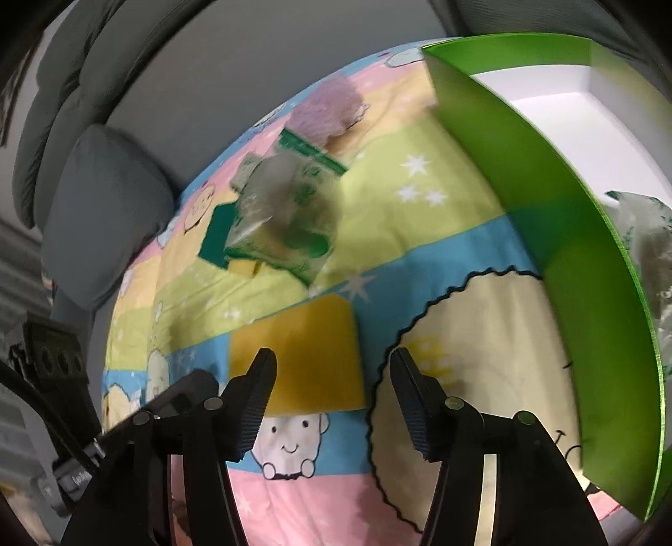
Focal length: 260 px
How far is the yellow sponge at pixel column 303, row 353 from where the picture was taken?
[1] 13.5 cm [2] 6.7 cm
=> 1
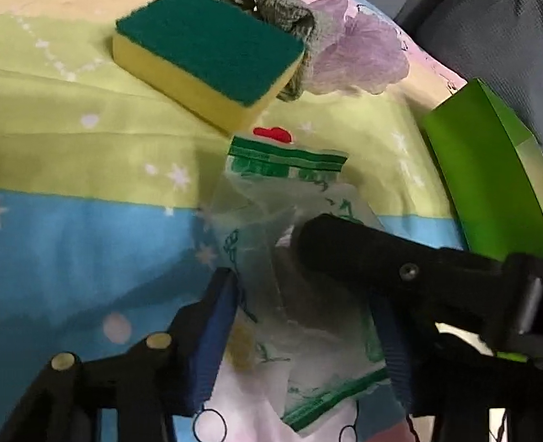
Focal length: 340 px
How far is the grey cloth at pixel column 272, row 2 from where the picture was taken?
[1] 17.2 cm [2] 8.2 cm
=> 1
